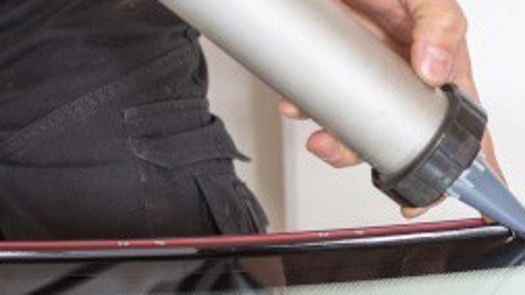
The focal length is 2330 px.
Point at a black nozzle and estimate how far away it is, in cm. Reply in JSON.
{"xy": [438, 156], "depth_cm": 110.7}
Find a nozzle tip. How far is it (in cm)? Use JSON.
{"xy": [492, 198], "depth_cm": 114.2}
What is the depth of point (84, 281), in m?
1.120
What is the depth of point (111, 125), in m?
1.582
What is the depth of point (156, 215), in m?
1.548
